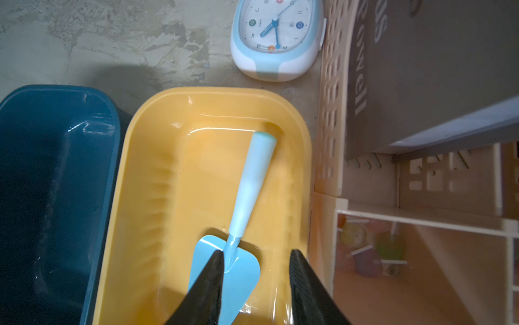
The length of the pale blue handle is about 105 millimeters.
The estimated width of the pale blue handle is 22 millimeters.
The 3D distance between the blue shovel located at <242, 265> and the pale blue handle located at <262, 146> comes to 117 millimeters.
The camera sees the blue shovel at a depth of 190 millimeters.
